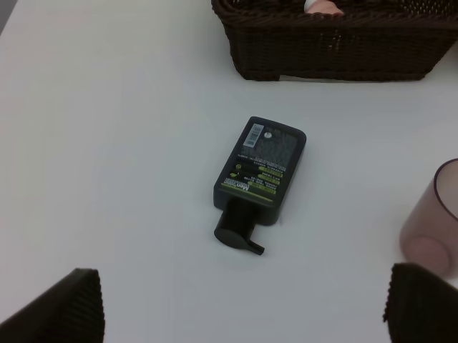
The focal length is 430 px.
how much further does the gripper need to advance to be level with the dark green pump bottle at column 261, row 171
Around 27.4 cm
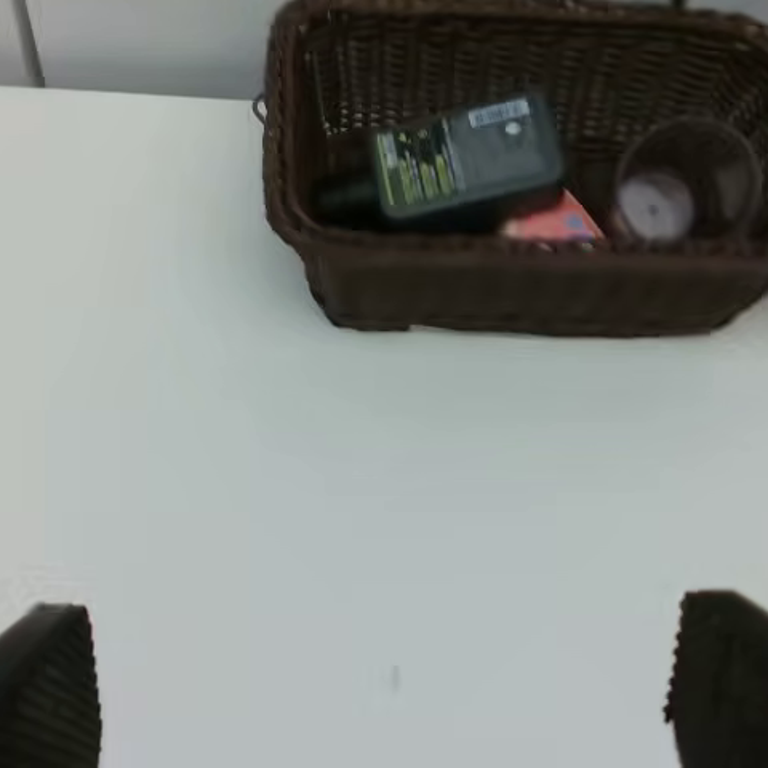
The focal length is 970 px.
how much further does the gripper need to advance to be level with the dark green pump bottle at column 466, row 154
Around 43.6 cm
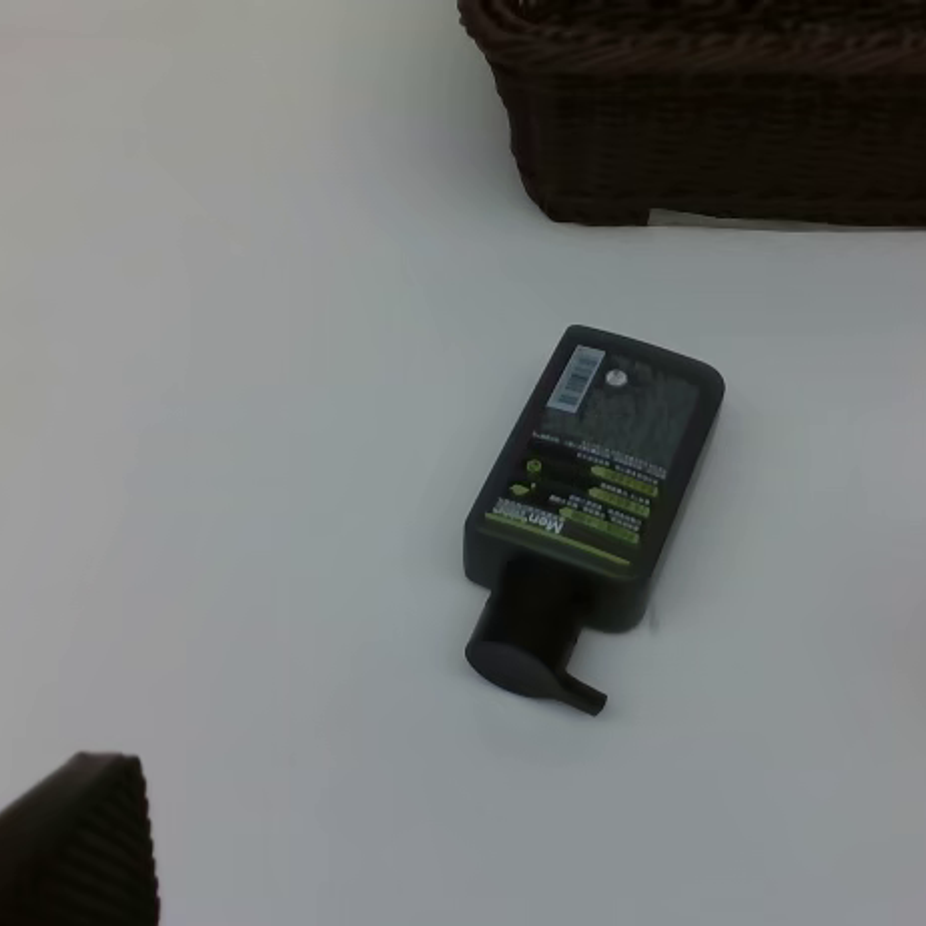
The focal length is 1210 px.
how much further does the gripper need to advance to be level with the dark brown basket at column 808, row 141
Around 40.3 cm
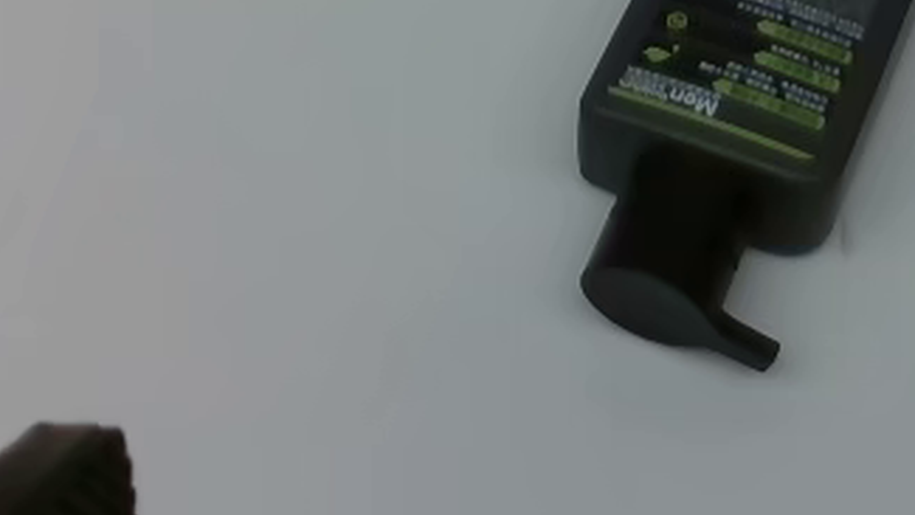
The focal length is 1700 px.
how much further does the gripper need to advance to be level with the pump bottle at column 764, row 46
Around 28.2 cm
